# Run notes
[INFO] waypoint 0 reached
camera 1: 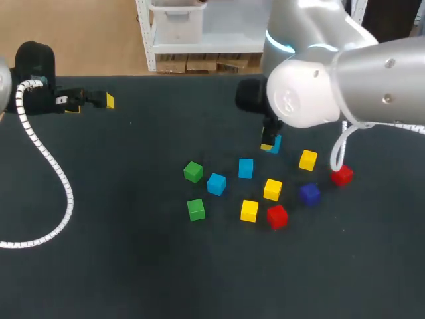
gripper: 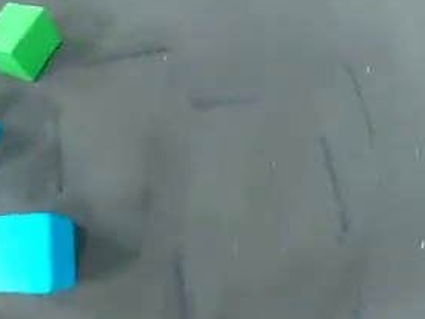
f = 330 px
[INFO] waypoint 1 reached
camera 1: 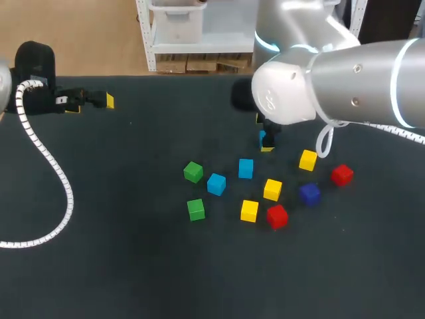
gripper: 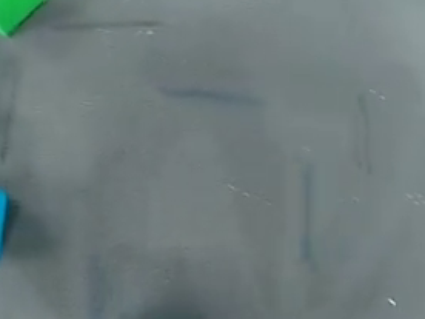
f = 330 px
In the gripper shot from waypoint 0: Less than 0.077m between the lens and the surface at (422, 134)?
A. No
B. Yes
A
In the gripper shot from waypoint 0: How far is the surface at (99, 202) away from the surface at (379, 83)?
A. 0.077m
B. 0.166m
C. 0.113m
B
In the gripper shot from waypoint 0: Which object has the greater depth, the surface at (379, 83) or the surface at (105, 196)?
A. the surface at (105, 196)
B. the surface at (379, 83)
B
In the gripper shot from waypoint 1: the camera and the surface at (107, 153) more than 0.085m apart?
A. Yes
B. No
A
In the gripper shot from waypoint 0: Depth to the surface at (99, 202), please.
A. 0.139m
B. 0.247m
A
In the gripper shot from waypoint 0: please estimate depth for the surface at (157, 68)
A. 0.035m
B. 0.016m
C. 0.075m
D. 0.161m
D
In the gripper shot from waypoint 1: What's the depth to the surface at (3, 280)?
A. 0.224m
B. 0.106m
B
